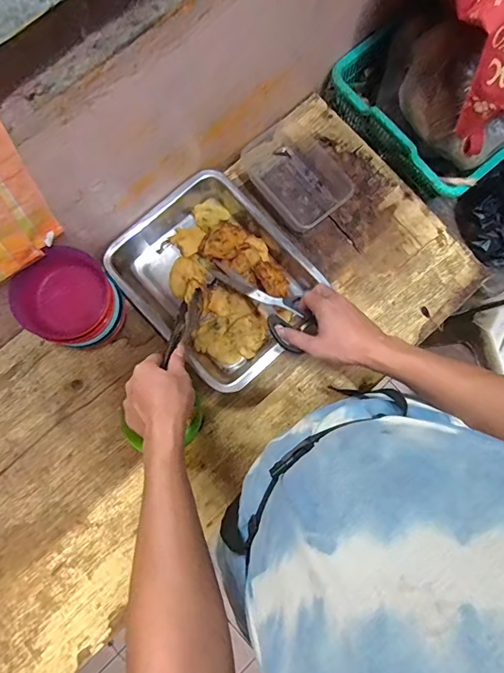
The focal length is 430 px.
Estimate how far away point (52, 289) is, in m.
0.538
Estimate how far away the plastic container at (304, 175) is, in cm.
71.4
